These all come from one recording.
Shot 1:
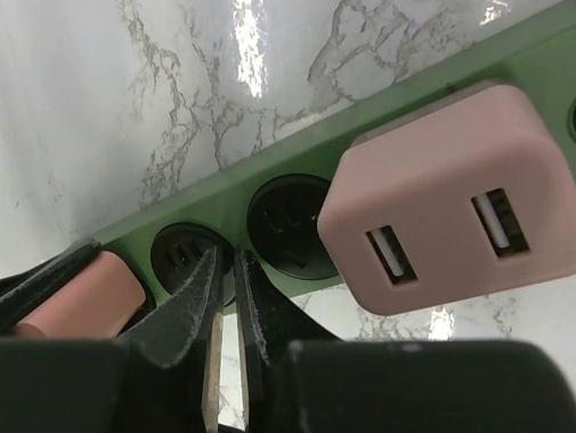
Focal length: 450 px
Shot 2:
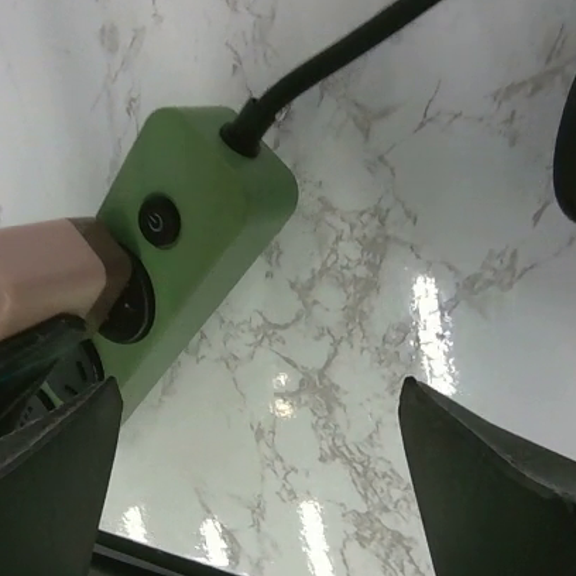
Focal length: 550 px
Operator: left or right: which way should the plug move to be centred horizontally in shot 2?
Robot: Right.
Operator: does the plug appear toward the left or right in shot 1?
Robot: Right.
